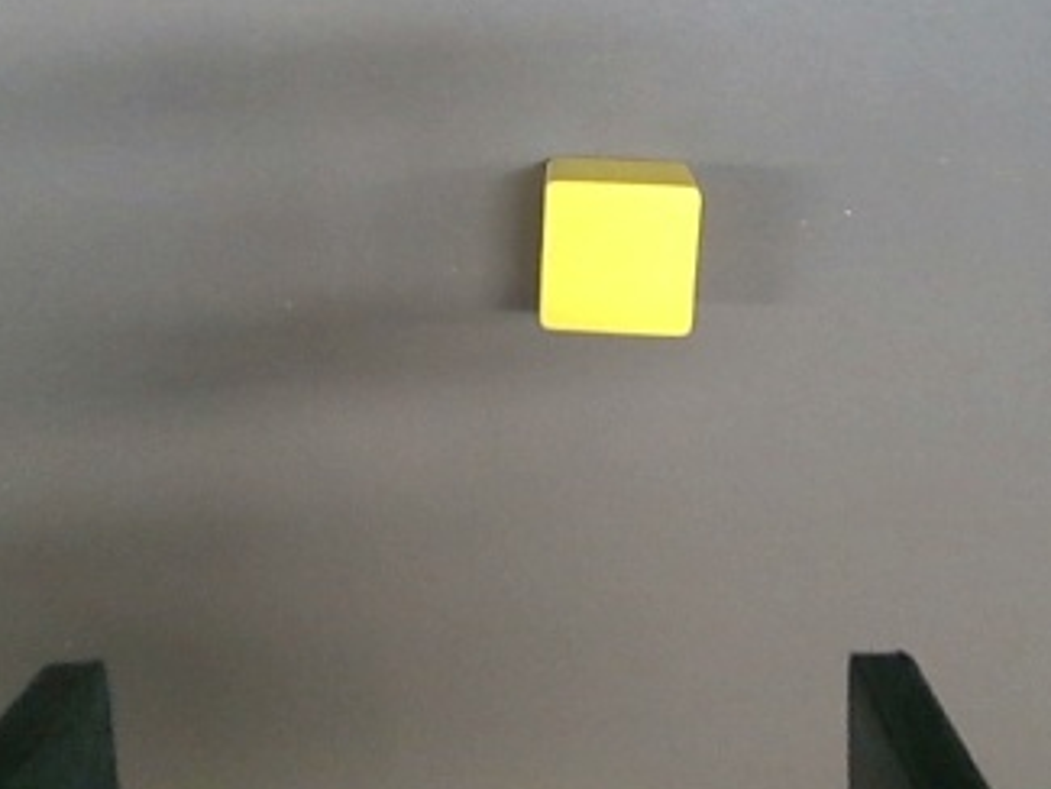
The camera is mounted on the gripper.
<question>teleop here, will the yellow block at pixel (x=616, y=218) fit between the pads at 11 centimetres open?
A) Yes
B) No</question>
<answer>A) Yes</answer>
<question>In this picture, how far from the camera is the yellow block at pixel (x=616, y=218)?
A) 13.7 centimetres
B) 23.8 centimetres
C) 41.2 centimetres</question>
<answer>C) 41.2 centimetres</answer>
